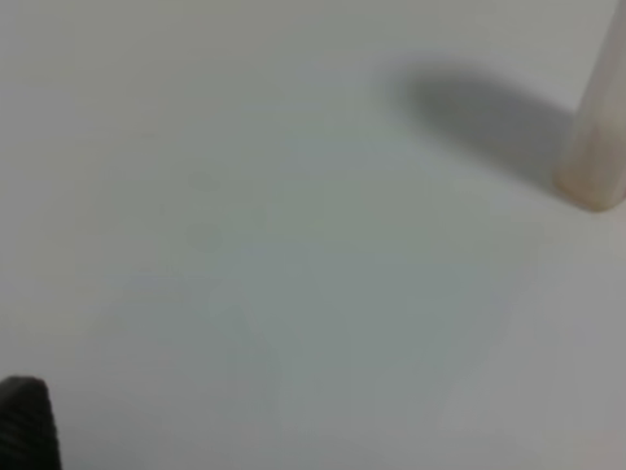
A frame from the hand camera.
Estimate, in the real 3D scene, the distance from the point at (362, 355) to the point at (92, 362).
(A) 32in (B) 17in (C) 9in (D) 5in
D
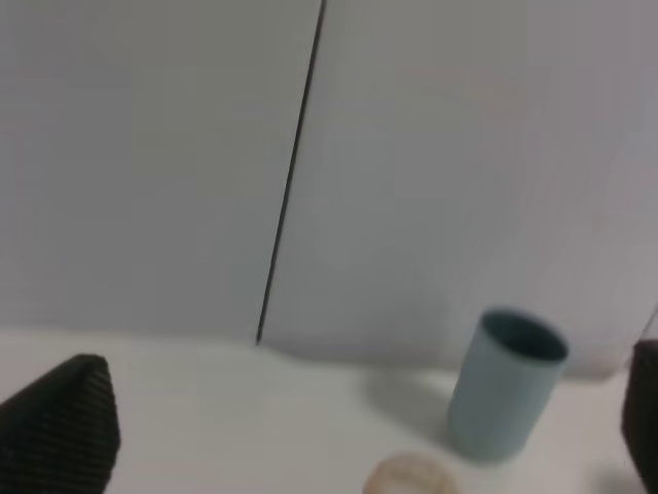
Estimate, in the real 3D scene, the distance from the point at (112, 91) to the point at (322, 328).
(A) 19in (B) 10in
B
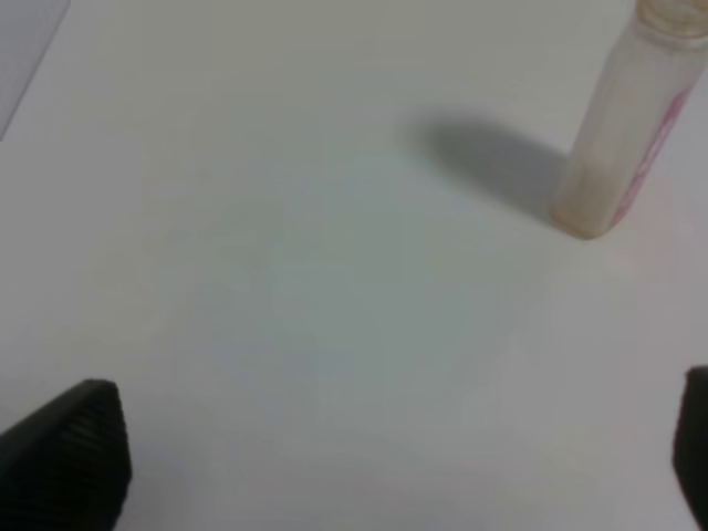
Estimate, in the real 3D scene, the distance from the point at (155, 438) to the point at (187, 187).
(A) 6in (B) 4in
A
